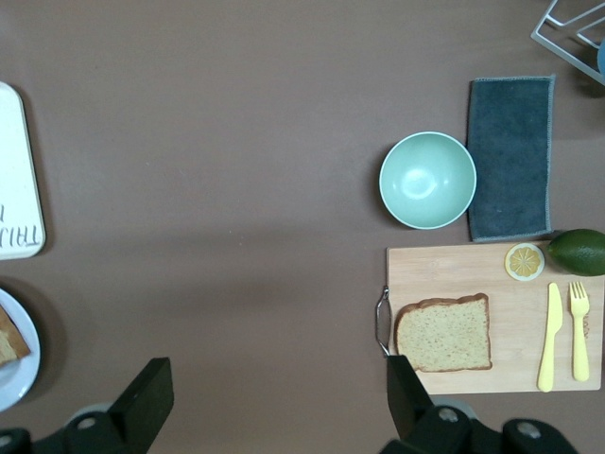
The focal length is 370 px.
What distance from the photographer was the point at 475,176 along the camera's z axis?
499 millimetres

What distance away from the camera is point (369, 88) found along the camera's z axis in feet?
1.771

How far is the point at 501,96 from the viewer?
0.534 meters

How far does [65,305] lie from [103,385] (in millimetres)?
145

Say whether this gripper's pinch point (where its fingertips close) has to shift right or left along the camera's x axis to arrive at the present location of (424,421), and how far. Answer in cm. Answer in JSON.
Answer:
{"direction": "right", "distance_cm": 4.5}

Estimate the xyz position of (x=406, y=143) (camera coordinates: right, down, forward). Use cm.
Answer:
(14.2, -11.8, 50.8)

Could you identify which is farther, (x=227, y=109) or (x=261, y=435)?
(x=261, y=435)

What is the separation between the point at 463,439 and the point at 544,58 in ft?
2.024

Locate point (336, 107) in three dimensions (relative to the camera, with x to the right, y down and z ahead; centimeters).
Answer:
(4.7, -18.0, 54.3)

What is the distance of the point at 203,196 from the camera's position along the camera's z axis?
55.9 cm

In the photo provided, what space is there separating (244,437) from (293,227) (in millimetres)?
356

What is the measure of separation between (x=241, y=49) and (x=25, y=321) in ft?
1.708

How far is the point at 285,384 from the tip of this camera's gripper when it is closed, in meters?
0.464

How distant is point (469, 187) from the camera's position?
0.507m

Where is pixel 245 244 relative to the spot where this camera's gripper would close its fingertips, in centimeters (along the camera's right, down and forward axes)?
(-8.1, -3.5, 40.2)

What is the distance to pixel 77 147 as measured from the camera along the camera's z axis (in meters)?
0.555

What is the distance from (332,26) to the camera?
1.744ft

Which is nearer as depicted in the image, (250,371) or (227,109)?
(227,109)

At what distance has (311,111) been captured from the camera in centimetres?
54.4

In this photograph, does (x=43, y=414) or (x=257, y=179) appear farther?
(x=43, y=414)

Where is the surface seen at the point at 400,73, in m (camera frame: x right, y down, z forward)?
(0.141, -0.229, 0.537)

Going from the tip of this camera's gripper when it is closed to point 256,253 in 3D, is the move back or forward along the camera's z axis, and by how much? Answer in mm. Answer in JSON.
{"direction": "forward", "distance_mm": 403}

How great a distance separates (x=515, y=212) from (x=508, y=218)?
15mm

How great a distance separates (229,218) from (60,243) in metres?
0.272

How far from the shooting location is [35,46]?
0.541 meters
